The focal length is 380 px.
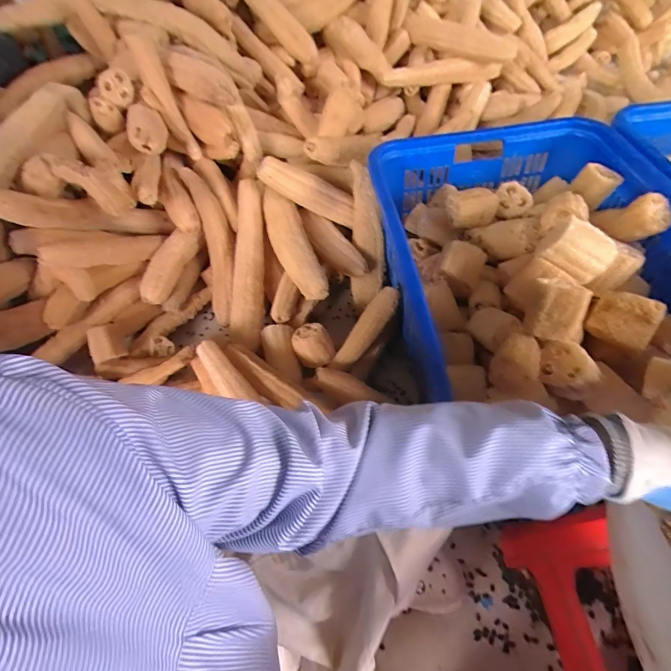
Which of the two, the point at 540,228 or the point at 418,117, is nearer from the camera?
the point at 540,228

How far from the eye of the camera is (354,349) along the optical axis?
0.93 metres

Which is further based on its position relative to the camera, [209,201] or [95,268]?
[209,201]

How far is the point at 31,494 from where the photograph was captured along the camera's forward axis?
0.545 ft

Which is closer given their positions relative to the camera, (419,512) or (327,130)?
(419,512)

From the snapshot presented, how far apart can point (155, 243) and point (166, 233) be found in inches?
3.01

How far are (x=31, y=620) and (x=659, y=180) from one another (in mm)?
1137

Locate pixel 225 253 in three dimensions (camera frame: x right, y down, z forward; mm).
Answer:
(-325, -240, 1124)

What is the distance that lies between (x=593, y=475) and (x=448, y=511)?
0.10m

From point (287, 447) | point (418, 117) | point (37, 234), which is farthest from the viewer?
point (418, 117)

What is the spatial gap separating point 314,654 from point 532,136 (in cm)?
113.5

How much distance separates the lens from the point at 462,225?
0.92 m

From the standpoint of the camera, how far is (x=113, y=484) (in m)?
0.18

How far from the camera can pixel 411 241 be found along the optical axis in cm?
93.0

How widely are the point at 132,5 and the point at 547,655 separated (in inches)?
77.81

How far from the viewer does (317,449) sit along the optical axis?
26.0cm

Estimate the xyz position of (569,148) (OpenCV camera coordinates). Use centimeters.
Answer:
(61.2, -49.0, 100.1)

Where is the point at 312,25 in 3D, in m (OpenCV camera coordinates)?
(-0.092, -1.260, 1.556)

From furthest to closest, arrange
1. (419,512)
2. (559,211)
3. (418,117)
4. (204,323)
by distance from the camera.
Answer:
1. (418,117)
2. (204,323)
3. (559,211)
4. (419,512)

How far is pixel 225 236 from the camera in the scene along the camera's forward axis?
1.10m

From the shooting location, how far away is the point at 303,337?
921mm

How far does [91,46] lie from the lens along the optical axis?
119.6cm

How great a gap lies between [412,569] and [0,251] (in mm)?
1303
